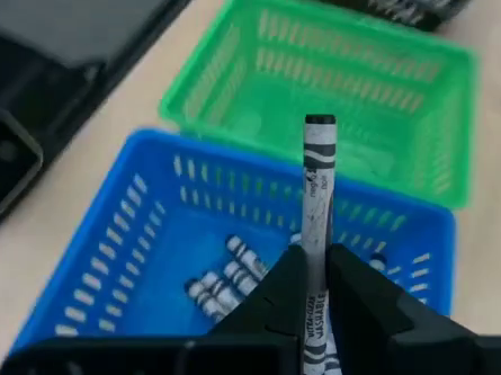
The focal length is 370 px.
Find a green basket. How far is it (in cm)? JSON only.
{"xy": [294, 57], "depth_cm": 24.9}
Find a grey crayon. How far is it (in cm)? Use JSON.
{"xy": [239, 276], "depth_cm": 18.9}
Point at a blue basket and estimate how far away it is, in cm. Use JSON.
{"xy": [191, 192], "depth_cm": 19.9}
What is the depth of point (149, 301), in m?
0.185
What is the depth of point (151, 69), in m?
0.262
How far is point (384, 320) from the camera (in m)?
0.064
